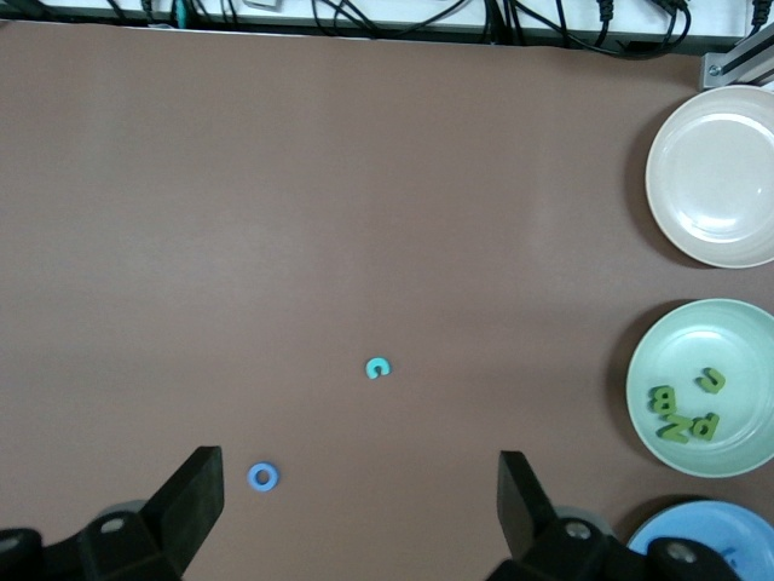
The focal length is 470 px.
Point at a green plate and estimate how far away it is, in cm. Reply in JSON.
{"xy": [723, 335], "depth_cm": 53.0}
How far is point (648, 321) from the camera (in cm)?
53.5
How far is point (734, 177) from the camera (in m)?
0.528
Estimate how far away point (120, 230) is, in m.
0.533
